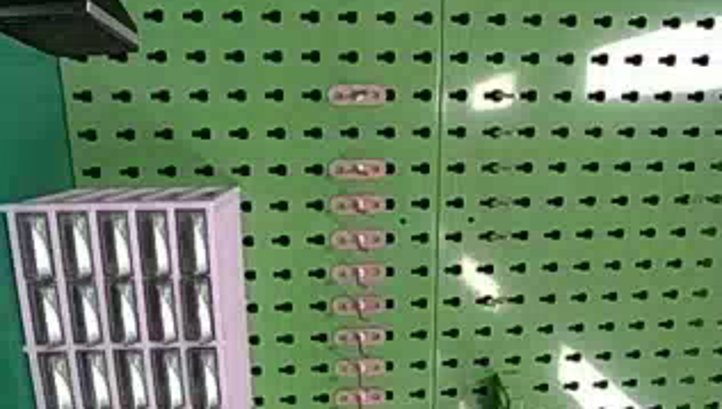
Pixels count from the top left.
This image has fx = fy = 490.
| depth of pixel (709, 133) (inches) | 27.9 |
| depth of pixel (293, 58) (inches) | 26.1 |
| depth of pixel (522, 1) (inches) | 26.3 |
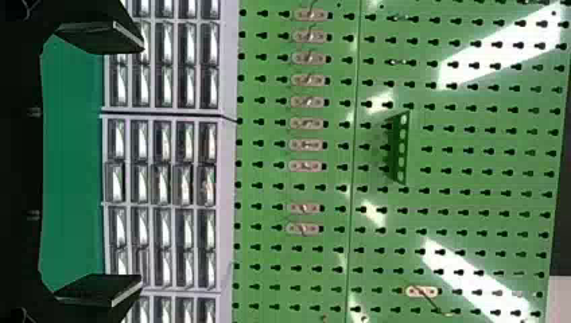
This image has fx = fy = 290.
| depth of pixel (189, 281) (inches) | 21.5 |
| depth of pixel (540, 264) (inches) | 27.6 |
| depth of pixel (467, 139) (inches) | 26.8 |
